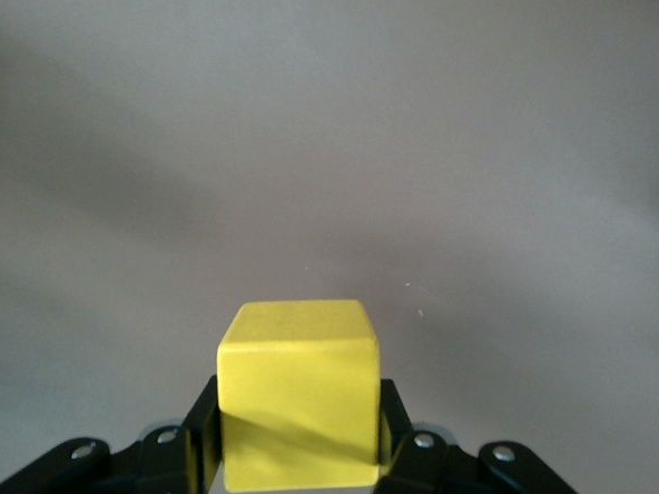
What's the distance to the yellow block @ (300,393) from the camera position, in millimeters? Spell it out.
Answer: One hundred thirty-seven millimetres.
What's the distance to the surface at (90,492) from the camera position, in millimeters? Spell it out.
Answer: One hundred three millimetres.
What's the distance to the surface at (617,229) from the camera position, in millimeters? Spell it out.
Answer: Three hundred fifty-six millimetres.
What's the distance to the surface at (416,397) from the camera position, in millimeters? Spell it out.
Answer: Four hundred twelve millimetres.
